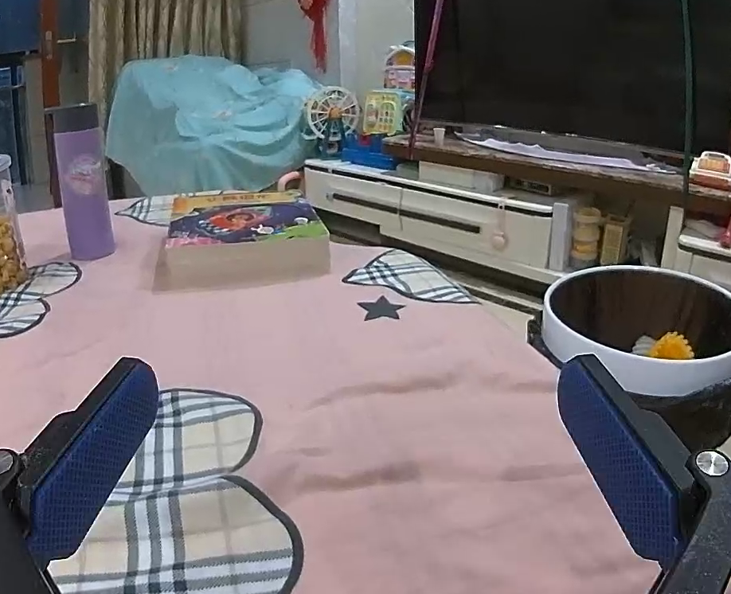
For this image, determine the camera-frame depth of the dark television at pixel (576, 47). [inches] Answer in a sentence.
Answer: The distance between the lens and the dark television at pixel (576, 47) is 51.7 inches.
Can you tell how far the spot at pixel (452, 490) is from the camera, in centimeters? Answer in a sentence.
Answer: In camera coordinates, the spot at pixel (452, 490) has a depth of 25.9 centimeters.
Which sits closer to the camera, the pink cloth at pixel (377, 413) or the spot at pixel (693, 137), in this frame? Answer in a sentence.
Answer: Depth-wise, of the pink cloth at pixel (377, 413) and the spot at pixel (693, 137), the nearer is the pink cloth at pixel (377, 413).
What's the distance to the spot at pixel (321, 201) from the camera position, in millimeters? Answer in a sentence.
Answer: The spot at pixel (321, 201) sits 2097 millimeters from the camera.
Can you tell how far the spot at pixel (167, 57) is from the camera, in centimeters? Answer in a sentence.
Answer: The spot at pixel (167, 57) sits 230.9 centimeters from the camera.
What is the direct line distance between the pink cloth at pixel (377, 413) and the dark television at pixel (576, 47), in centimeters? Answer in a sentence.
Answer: As the crow flies, the pink cloth at pixel (377, 413) to the dark television at pixel (576, 47) is 146.8 centimeters.
